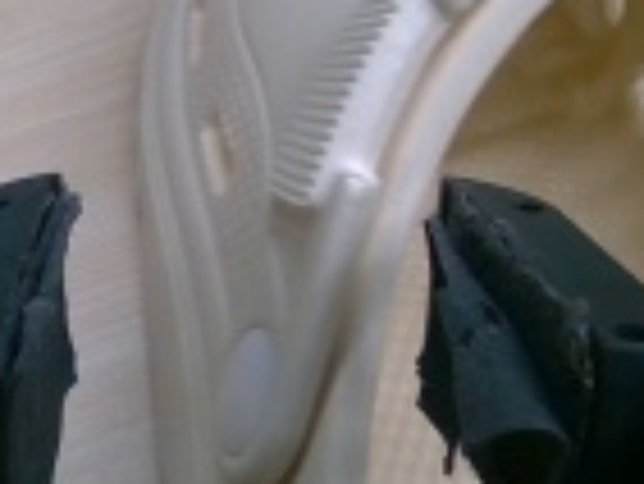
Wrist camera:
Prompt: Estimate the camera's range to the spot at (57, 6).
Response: 237 mm

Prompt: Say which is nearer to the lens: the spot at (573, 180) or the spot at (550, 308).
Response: the spot at (550, 308)

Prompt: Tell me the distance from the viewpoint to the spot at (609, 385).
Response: 76 mm

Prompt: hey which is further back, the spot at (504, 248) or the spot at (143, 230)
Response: the spot at (143, 230)

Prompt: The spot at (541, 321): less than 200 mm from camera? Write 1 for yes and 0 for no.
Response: 1

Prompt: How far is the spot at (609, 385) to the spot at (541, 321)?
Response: 10 mm

